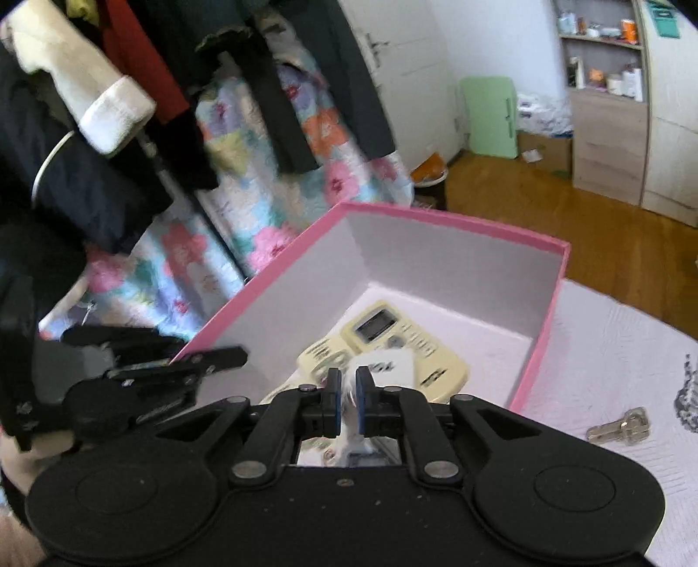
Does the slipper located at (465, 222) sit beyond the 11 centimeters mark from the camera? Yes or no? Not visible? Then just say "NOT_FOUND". NOT_FOUND
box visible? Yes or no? yes
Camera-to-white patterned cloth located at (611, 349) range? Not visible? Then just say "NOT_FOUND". approximately 21.2 centimeters
